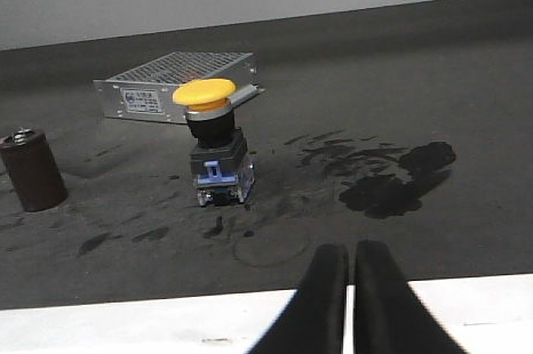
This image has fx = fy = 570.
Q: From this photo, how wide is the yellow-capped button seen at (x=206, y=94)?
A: 3.4 centimeters
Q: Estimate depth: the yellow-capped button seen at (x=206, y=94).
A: About 34.1 centimeters from the camera.
